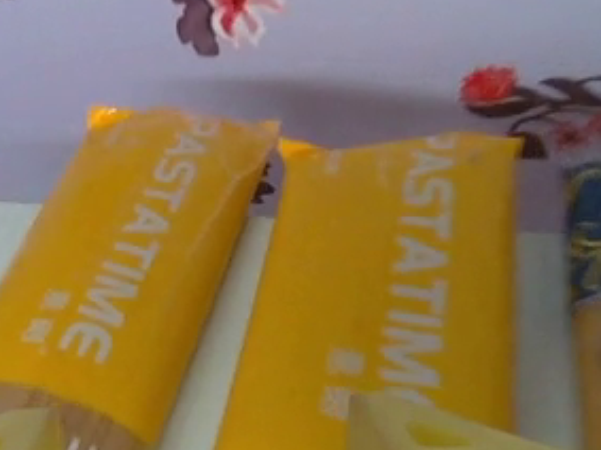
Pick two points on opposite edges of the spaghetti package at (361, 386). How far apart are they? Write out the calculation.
True span: about 7.9 cm
Endpoints: (240, 356), (510, 423)
Span in pixels = sqrt((510 - 240)^2 + (423 - 356)^2) = 278 px
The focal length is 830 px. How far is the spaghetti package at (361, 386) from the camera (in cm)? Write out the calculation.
Distance from the camera = focal length * true span / span in pixels = 830 * 7.9 / 278 = 23.6 cm
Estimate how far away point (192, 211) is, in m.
0.306
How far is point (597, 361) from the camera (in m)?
0.223
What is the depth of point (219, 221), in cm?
30.9
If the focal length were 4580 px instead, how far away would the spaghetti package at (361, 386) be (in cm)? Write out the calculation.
Distance from the camera = focal length * true span / span in pixels = 4580 * 7.9 / 278 = 130.2 cm
